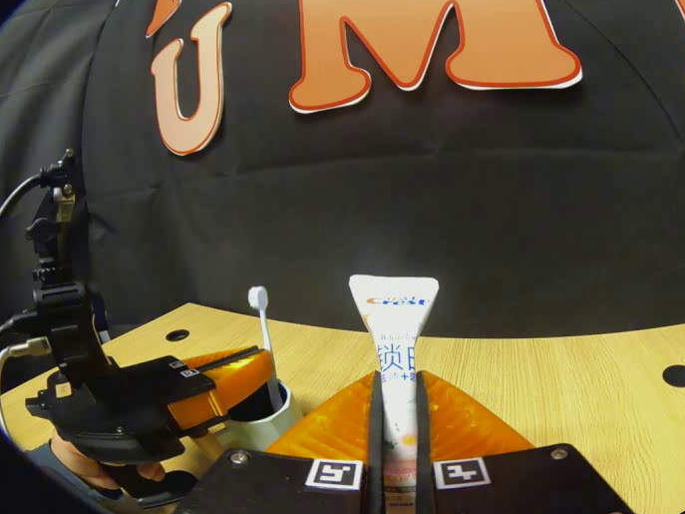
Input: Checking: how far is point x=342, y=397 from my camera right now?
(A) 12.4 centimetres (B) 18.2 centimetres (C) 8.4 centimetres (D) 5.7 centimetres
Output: A
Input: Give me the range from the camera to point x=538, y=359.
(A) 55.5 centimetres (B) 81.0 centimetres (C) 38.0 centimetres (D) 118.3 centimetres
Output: C
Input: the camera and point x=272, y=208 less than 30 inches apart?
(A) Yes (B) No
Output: A
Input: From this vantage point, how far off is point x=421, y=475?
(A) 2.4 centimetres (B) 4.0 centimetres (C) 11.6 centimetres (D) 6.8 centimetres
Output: D
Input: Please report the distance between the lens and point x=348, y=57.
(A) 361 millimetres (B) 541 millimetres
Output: A
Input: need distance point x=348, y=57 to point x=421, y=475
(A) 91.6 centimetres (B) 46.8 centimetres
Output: B
